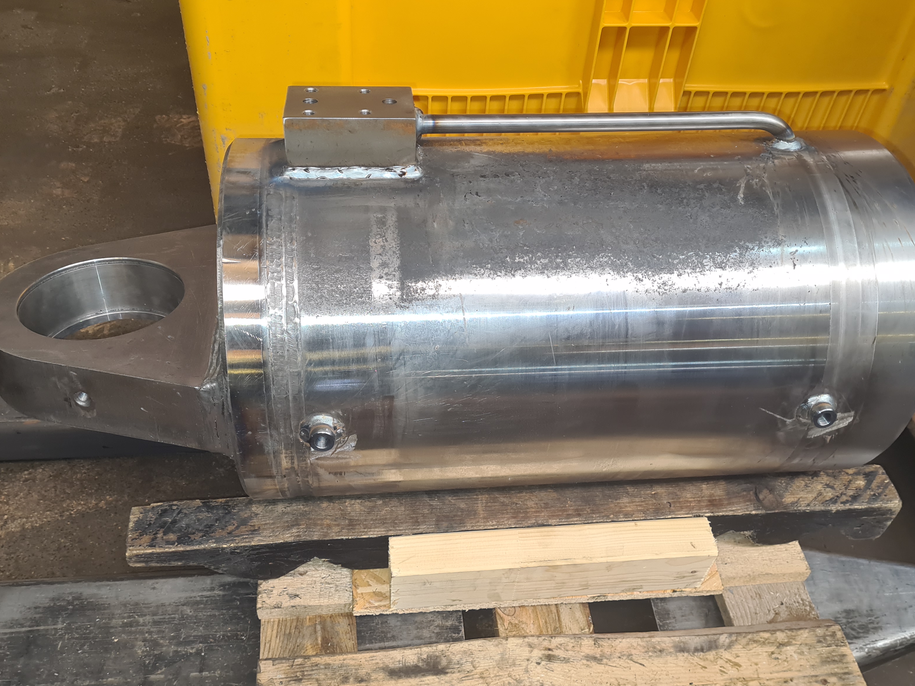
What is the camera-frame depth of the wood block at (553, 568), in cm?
93.4
